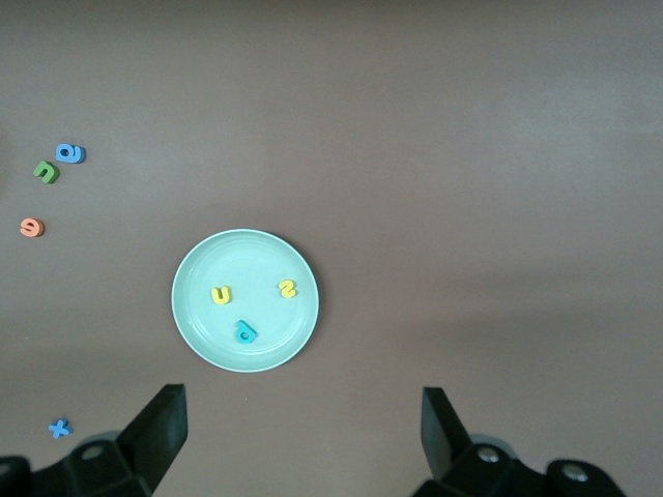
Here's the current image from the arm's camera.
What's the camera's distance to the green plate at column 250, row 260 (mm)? 552 millimetres.
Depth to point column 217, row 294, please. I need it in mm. 555 millimetres.
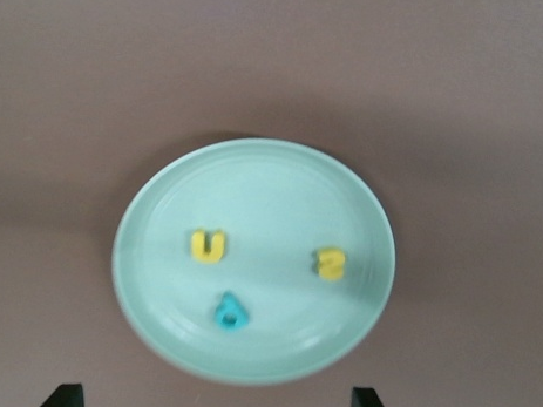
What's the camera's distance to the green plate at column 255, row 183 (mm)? 317 millimetres.
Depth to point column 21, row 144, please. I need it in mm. 303 millimetres.
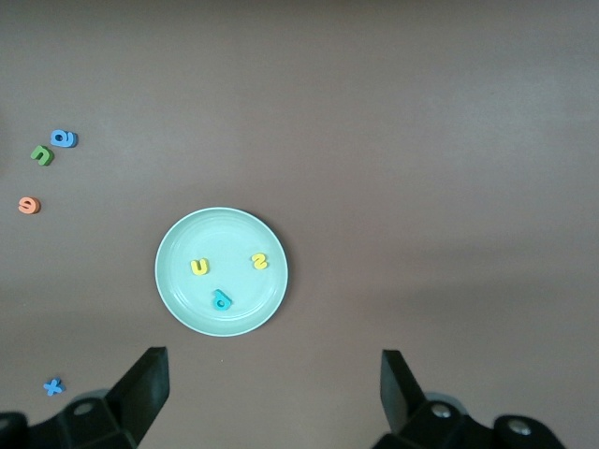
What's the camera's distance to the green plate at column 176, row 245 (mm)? 549 millimetres.
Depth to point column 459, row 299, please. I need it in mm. 566 millimetres.
